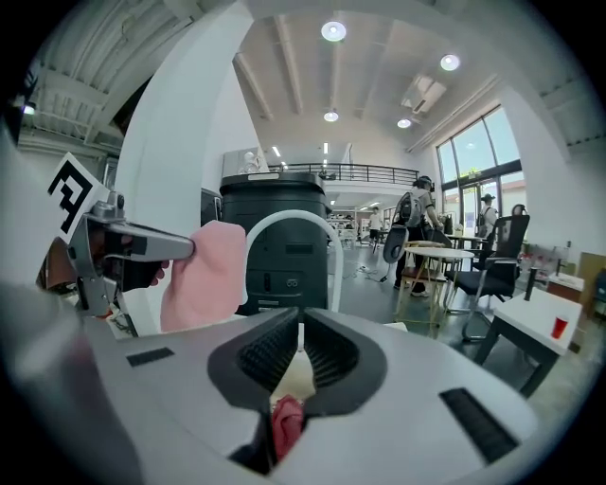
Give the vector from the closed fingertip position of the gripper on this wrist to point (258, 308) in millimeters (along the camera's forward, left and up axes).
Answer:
(524, 220, -277)

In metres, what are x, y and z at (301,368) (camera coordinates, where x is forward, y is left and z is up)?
(0.277, 0.009, -0.310)

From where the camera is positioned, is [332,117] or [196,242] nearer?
[196,242]

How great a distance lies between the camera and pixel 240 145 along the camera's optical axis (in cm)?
215.7

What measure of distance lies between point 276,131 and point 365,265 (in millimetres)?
5712

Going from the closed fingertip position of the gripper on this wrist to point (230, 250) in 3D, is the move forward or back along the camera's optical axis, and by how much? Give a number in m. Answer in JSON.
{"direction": "forward", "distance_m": 0.079}

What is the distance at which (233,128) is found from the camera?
184.0 cm

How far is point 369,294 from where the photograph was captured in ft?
5.51

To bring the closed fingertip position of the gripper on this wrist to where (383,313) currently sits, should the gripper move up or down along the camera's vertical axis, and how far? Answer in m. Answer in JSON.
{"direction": "down", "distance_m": 0.680}

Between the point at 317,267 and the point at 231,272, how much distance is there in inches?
19.46

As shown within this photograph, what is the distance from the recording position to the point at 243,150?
67.20 inches

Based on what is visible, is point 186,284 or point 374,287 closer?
point 186,284

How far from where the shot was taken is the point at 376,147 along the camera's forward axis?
4.74 metres

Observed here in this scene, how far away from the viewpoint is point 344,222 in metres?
5.34

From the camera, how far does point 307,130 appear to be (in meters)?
4.70

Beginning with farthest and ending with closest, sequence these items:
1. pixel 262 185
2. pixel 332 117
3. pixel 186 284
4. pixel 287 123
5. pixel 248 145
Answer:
pixel 287 123 → pixel 332 117 → pixel 248 145 → pixel 262 185 → pixel 186 284

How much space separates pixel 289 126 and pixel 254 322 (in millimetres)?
6357

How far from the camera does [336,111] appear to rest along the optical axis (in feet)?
13.08

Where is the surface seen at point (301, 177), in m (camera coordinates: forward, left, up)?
(0.543, 0.014, 0.248)

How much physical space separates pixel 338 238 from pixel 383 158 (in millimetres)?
6386

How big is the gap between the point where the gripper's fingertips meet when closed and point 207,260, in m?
0.14

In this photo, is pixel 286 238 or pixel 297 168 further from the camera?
pixel 297 168

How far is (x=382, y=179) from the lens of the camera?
4995 mm

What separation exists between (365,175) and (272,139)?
13.272ft

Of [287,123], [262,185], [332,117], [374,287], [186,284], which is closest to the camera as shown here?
[186,284]

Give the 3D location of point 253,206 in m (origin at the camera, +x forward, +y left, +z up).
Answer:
(0.601, 0.229, 0.145)

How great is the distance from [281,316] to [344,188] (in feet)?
18.91
